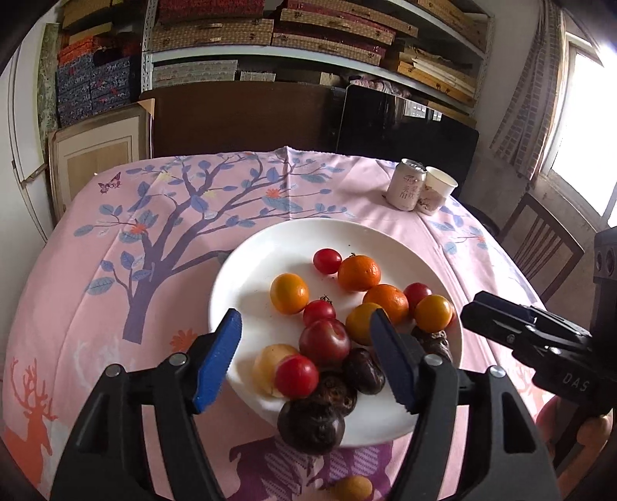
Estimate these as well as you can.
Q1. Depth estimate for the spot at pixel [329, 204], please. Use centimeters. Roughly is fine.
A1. 39cm or so.

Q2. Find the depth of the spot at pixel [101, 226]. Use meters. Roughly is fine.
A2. Approximately 0.27m.

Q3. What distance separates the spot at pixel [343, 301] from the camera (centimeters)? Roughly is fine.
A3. Somewhere near 25cm.

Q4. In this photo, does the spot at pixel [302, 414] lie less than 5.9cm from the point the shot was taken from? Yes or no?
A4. no

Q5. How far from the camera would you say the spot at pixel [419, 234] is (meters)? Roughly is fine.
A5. The spot at pixel [419, 234] sits about 0.38m away.

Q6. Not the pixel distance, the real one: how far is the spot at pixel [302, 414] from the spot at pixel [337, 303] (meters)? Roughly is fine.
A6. Just about 0.14m.

